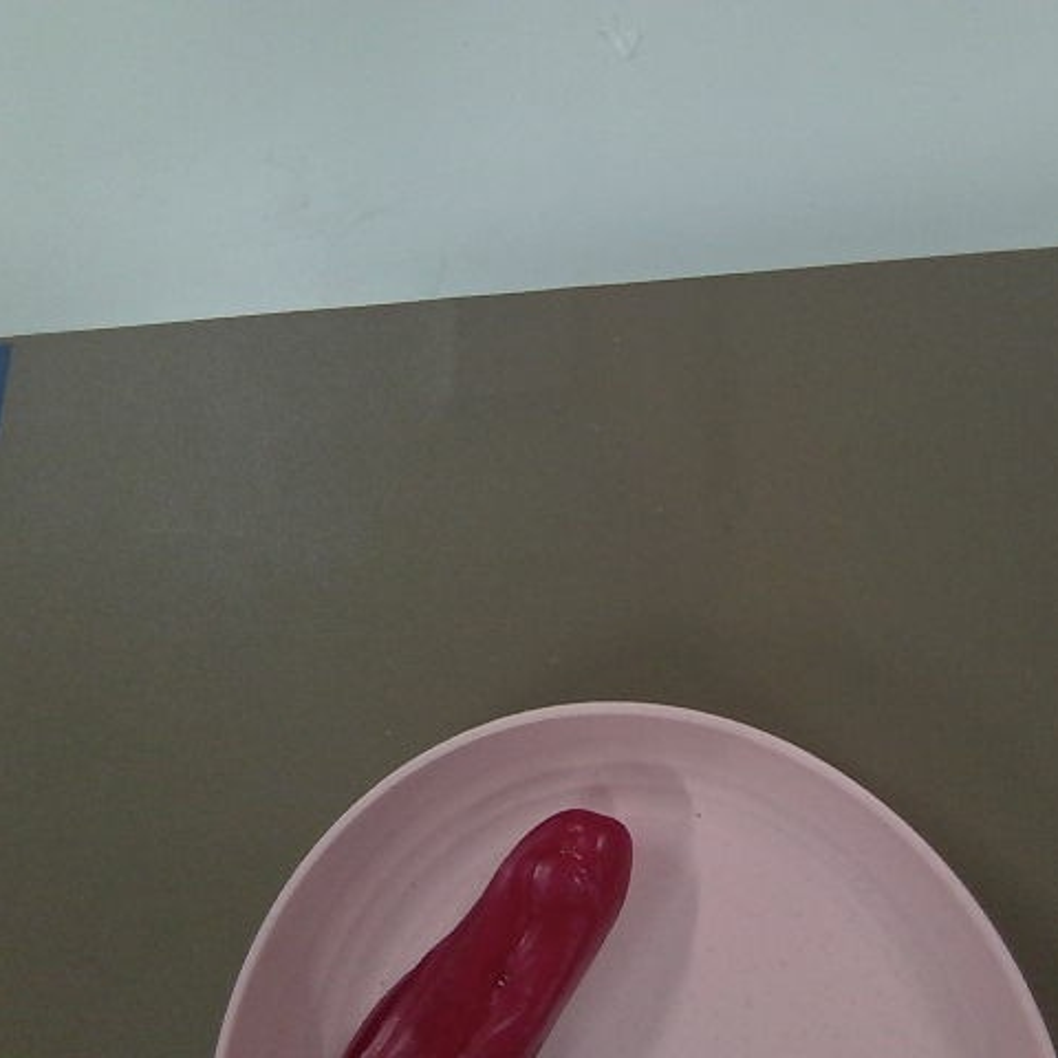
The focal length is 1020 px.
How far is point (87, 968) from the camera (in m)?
0.299
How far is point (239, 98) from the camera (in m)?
0.488
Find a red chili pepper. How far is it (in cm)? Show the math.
Pixel: (510, 951)
Opposite edges: (461, 921), (560, 1008)
Span in pixels = sqrt((560 - 461)^2 + (1008 - 921)^2) = 132 px
True span ≈ 3.1 cm
Depth = focal length * true span / span in pixels = 1020 * 3.1 / 132 = 24.0 cm
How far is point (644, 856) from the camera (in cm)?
26.2
